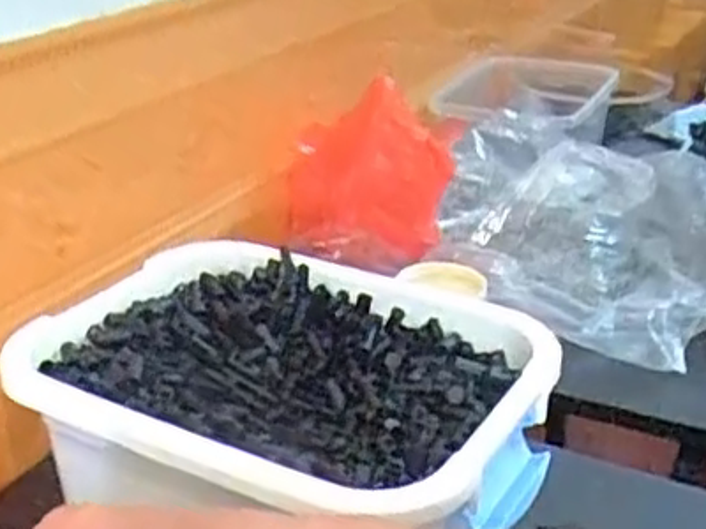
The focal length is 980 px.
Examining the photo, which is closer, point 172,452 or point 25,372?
point 172,452

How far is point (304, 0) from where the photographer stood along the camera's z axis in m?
0.830

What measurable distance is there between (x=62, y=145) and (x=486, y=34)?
1.517 m

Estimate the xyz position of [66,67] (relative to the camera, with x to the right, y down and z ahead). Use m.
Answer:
(-0.165, -0.114, 0.566)

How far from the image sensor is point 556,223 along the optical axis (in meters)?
0.887

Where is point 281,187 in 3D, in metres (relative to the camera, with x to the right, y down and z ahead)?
(-0.058, -0.062, 0.793)

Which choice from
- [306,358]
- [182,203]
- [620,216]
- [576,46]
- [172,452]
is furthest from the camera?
[576,46]

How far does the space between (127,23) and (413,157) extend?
0.888ft

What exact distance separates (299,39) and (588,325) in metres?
0.359

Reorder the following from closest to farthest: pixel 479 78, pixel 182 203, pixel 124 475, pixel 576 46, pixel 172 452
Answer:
pixel 172 452, pixel 124 475, pixel 182 203, pixel 479 78, pixel 576 46

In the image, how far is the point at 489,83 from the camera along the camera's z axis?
3.809 ft

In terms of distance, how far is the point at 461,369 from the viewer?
1.667ft

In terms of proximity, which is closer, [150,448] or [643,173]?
[150,448]

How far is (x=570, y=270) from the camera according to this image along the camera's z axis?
32.28 inches

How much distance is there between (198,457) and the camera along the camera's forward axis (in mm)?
415

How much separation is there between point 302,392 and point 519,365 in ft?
0.387

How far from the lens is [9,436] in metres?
0.581

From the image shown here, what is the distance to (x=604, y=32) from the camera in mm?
2574

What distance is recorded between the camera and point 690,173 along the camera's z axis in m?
0.914

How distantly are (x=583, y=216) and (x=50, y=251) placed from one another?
48.5 centimetres

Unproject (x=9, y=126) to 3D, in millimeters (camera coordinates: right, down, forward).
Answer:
(-189, -76, 541)

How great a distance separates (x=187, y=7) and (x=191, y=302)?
8.70 inches

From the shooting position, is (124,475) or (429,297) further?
(429,297)
